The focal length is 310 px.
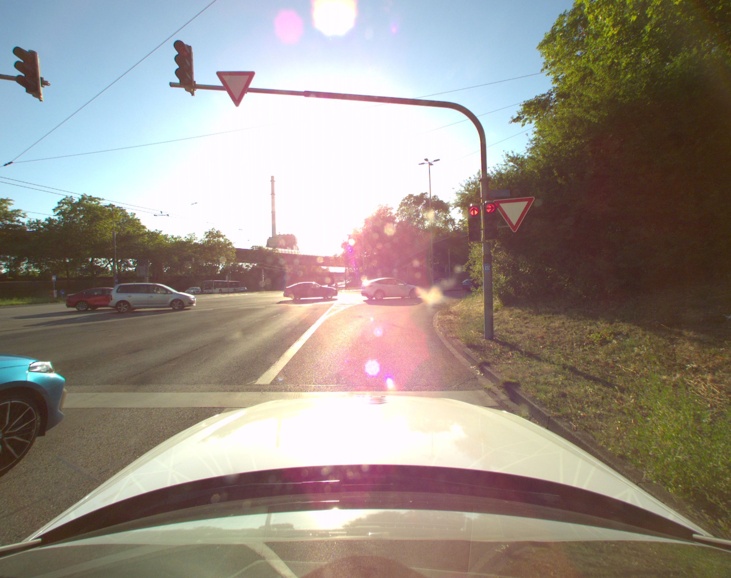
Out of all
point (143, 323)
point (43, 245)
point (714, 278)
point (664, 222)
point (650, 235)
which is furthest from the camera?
point (43, 245)

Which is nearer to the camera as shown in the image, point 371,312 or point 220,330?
point 220,330

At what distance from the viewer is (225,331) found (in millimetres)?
9481

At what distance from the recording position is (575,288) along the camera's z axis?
783cm

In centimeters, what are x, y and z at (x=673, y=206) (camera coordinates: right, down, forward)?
(669, -177, 682)

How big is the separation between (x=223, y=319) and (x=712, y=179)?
14.9 metres

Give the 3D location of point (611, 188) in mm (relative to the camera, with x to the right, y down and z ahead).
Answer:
(5386, -2188, 6831)

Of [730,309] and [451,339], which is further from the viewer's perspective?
[451,339]

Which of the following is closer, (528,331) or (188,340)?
(528,331)

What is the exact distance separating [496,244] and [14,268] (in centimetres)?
7362

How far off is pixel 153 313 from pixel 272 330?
11077mm

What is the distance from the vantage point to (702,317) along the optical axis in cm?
493

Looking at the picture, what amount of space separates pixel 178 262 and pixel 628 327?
8269 centimetres

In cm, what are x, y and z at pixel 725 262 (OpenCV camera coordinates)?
(705, -51, 622)

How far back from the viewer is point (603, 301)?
7164mm

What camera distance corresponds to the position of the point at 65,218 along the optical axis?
50908 millimetres

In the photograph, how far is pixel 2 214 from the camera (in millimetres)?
47939

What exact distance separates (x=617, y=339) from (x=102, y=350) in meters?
10.7

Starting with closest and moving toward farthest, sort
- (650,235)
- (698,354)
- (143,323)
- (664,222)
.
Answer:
1. (698,354)
2. (664,222)
3. (650,235)
4. (143,323)

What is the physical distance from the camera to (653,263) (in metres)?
6.34

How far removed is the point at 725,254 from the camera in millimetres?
6157

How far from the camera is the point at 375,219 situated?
78474mm

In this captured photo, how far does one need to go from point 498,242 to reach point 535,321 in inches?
105
